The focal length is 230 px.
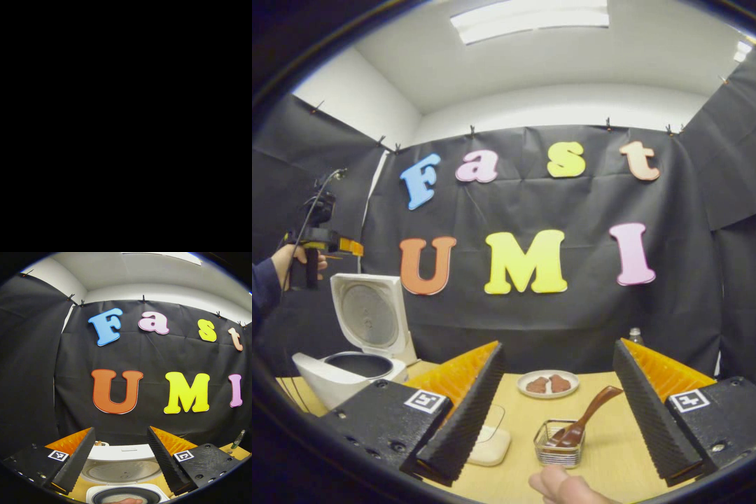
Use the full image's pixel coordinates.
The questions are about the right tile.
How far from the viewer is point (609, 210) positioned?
0.896 metres

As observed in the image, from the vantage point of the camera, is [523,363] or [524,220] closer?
[523,363]

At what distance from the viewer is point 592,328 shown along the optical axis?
79.4cm

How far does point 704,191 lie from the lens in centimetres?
72.5

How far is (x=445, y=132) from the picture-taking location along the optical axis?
5.827 ft

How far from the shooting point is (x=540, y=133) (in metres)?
1.070

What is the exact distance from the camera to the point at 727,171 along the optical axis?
0.530 m

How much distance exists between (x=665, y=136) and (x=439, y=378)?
58.49 inches

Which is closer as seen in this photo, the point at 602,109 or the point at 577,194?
the point at 577,194

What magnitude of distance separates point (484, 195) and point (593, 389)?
101.9cm

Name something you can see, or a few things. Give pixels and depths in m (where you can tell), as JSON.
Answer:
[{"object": "cooker", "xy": [342, 371]}, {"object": "small plate", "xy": [548, 383], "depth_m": 0.599}, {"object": "pale shallow container", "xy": [488, 443]}, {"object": "wire-mesh chopstick holder", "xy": [558, 454]}, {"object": "wooden table", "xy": [528, 420], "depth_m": 0.402}, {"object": "bottle", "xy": [635, 336]}]

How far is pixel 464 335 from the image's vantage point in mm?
908

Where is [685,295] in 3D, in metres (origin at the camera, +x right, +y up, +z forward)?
(0.762, -0.215, 0.716)

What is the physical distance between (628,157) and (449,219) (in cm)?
96.6

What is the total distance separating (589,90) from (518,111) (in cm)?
72.7

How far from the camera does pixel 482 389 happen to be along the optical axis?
10.2 centimetres

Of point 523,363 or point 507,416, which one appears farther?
point 523,363

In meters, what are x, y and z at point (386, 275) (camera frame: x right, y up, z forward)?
(-0.618, -0.128, 1.040)
